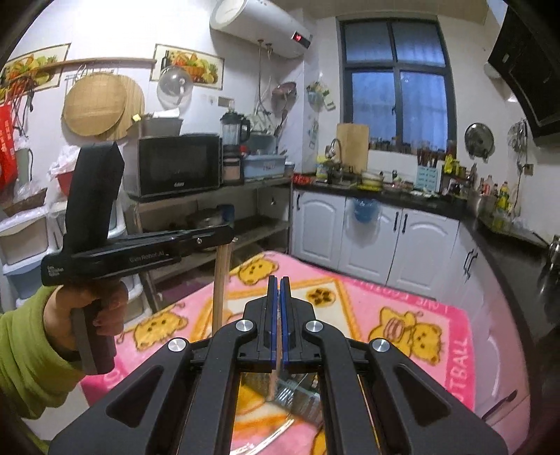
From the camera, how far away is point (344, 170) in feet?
6.077

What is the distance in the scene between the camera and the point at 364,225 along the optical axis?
1.406 m

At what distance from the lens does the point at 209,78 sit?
1201mm

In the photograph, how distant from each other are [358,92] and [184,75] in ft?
5.391

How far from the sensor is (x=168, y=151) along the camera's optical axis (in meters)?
0.802

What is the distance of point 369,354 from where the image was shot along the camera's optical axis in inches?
2.52

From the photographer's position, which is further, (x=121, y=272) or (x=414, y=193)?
(x=414, y=193)

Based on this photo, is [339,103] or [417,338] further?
[339,103]

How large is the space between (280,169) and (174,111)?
92.0 cm

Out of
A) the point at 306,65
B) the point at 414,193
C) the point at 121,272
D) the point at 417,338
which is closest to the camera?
the point at 121,272

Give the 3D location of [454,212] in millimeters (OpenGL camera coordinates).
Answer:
(1105, 111, -1002)

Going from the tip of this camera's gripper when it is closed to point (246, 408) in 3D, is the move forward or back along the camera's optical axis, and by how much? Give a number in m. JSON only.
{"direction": "forward", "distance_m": 0.150}

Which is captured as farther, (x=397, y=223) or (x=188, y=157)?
(x=397, y=223)

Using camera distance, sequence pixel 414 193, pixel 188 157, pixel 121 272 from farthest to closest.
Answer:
pixel 414 193, pixel 188 157, pixel 121 272

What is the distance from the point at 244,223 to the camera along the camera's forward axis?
1691mm

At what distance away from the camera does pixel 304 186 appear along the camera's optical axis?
1.610 meters

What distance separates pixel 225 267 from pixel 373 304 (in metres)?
0.519

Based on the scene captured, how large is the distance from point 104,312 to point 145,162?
83.2 cm

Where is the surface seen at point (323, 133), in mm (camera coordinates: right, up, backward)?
(453, 953, -1933)

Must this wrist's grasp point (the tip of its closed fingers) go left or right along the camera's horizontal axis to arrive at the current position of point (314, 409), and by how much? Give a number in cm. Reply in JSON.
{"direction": "right", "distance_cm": 5.3}

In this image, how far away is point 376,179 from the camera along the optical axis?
5.127 ft

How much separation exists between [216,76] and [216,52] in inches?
8.51

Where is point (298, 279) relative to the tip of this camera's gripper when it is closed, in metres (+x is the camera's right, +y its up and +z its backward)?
(0.068, -0.128, -0.566)

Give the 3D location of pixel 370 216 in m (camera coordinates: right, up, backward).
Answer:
(0.593, 0.089, -1.294)

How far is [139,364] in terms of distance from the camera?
0.327 m

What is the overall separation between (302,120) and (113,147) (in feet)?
6.214

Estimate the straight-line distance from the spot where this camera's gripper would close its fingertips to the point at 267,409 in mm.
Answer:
317
